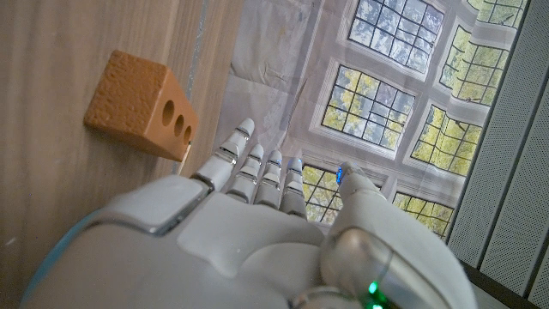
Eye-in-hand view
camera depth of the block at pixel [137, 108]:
13 cm
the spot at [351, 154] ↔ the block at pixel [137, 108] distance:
56 cm
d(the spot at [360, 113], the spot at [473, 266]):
128 cm
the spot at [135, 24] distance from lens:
15 cm
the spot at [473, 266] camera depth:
112 cm
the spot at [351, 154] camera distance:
59 cm
